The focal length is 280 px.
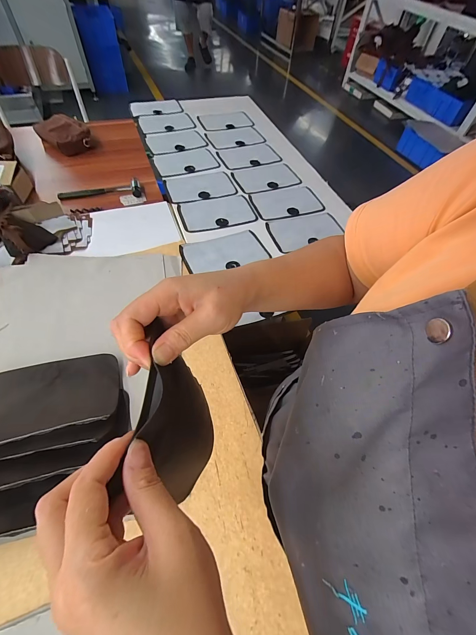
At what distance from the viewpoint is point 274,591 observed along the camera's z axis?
14.83 inches

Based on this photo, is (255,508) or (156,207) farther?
(156,207)

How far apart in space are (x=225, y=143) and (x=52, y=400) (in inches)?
40.52

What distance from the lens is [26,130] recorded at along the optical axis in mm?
980

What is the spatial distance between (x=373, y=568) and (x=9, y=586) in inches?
19.44

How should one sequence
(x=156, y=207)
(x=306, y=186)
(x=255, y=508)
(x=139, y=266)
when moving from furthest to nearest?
1. (x=306, y=186)
2. (x=156, y=207)
3. (x=139, y=266)
4. (x=255, y=508)

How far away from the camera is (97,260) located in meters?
0.690

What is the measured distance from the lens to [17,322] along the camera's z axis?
58.8 cm

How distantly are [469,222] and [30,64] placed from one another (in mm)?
2160

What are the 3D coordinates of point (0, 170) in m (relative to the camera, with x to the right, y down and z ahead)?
(-0.646, -0.399, 0.762)

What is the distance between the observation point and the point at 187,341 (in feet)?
0.656

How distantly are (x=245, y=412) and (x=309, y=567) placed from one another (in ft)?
1.092

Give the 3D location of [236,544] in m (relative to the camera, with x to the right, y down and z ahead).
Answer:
(-0.003, 0.338, 0.406)

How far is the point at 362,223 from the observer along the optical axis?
27.7 centimetres

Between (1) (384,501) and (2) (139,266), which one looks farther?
(2) (139,266)

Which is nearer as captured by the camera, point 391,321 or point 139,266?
point 391,321

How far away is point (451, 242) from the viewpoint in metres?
0.181

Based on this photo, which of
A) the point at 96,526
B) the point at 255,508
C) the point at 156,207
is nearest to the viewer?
the point at 96,526

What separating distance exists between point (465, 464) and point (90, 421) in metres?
0.484

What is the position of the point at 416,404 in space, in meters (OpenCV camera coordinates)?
(0.103, 0.050, 0.158)

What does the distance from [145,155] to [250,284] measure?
96.4cm

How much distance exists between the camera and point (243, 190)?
88.9 centimetres

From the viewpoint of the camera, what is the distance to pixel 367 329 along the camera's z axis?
0.662 ft
